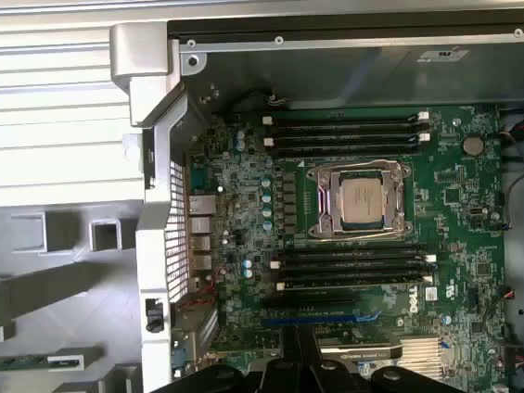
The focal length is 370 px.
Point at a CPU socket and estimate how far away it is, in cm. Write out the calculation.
Location: (360, 194)
Opposite edges: (318, 201), (403, 198)
Size in pixels = √((403 - 318)² + (201 - 198)²) = 85 px
True size ≈ 8.2 cm
Distance from the camera = focal length · true size / size in pixels = 370 · 8.2 / 85 = 35.7 cm
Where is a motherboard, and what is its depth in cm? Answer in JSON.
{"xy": [350, 222], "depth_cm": 35.2}
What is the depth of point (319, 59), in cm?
23.0
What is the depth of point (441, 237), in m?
0.356
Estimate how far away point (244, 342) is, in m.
0.303
